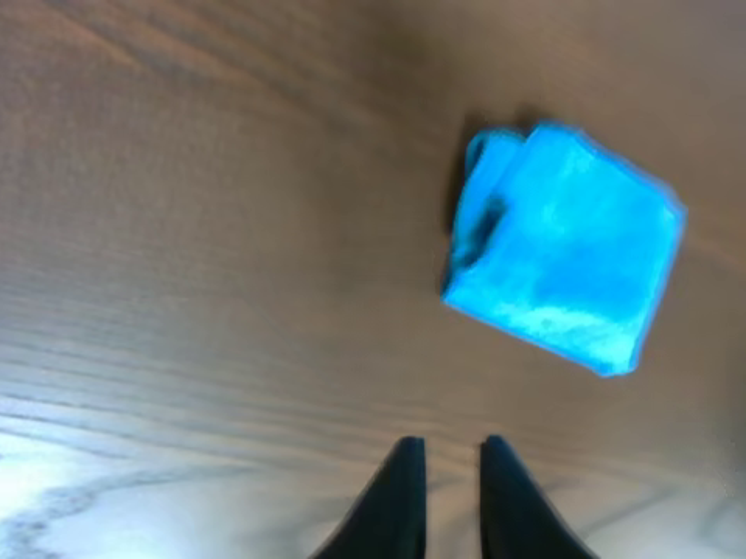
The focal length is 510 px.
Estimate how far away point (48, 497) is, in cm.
22.0
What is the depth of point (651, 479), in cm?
37.5
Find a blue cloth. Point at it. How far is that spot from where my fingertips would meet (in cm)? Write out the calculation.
Where the fingertips would meet: pixel (438, 459), depth ≈ 9.5 cm
Blue cloth: pixel (569, 219), depth ≈ 30.1 cm
Ahead = object depth - fingertip depth = 30.1 - 9.5 = 20.6 cm
Right of the fingertips ≈ 7.6 cm
Down from the fingertips ≈ -7.0 cm
Distance = sqrt(ahead^2 + right^2 + down^2) = sqrt(20.6^2 + 7.6^2 + (-7.0)^2) = 23.0 cm
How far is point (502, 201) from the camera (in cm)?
28.3
